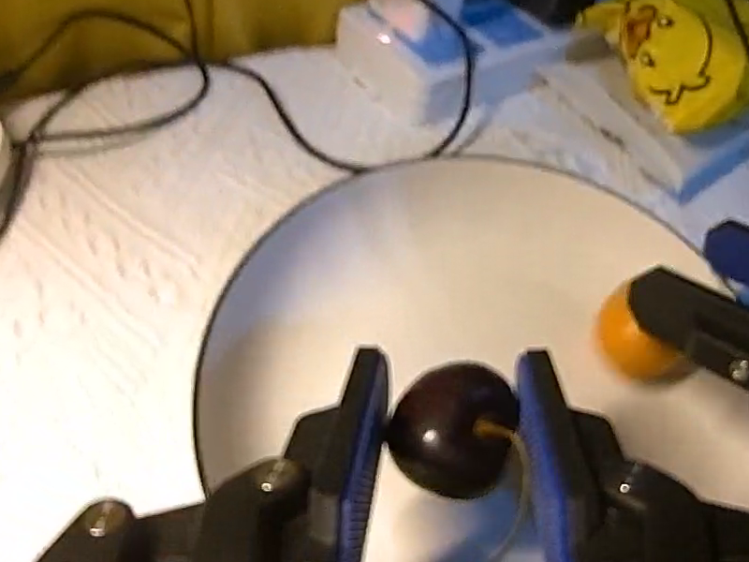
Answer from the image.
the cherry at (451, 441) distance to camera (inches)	3.9
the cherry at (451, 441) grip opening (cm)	2.4
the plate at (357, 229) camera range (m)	0.182
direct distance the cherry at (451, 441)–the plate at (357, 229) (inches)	3.8
